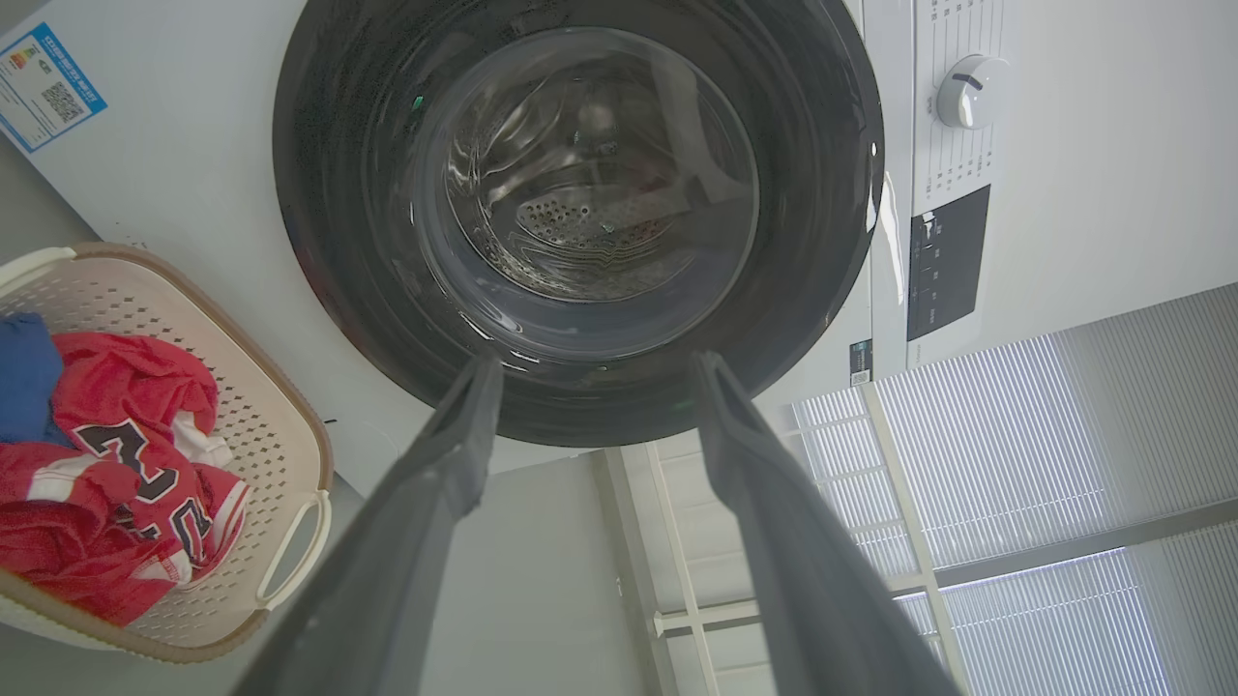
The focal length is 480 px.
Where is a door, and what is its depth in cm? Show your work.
Location: (338, 243)
Opposite edges: (284, 223), (873, 223)
Size in the image = 873 - 284 = 589 px
Real size ≈ 49.4 cm
Distance from the camera = focal length * real size / size in the image = 480 * 49.4 / 589 = 40.3 cm
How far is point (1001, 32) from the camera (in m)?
0.37
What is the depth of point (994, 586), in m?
1.63
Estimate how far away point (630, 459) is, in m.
2.08
